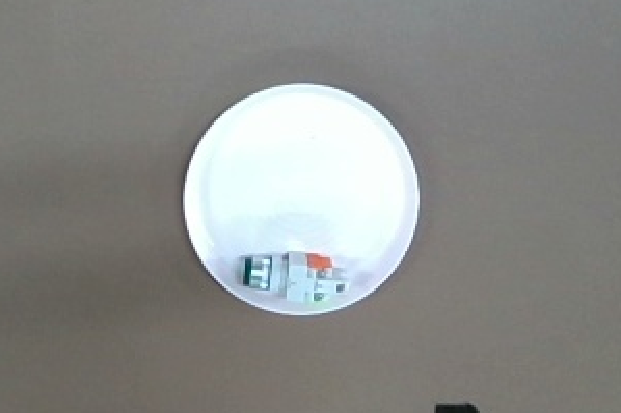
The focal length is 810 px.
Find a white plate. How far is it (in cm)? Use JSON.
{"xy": [300, 169], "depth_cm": 64.4}
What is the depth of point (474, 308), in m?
0.66
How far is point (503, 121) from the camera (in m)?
0.64
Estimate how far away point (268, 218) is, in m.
0.65
